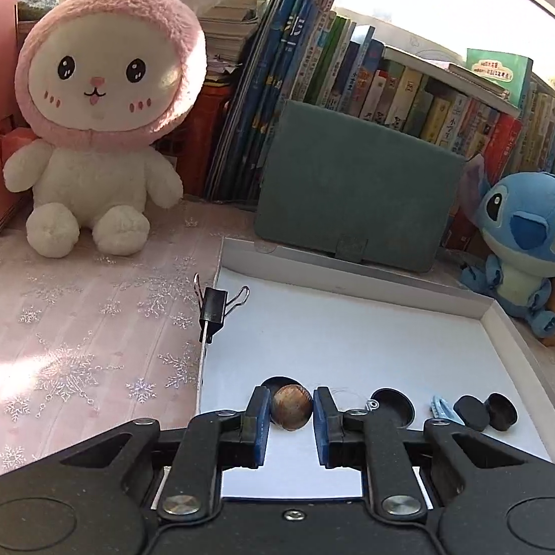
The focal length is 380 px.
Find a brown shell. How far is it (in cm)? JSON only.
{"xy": [292, 412], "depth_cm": 15.2}
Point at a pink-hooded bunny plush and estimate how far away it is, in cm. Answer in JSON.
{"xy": [94, 123], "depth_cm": 23.5}
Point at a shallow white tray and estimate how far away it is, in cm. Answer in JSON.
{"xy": [512, 330], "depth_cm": 34.4}
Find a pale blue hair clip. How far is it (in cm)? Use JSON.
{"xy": [442, 407], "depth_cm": 25.9}
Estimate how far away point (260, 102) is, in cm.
37.0
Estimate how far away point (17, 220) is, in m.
0.288
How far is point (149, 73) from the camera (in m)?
0.224
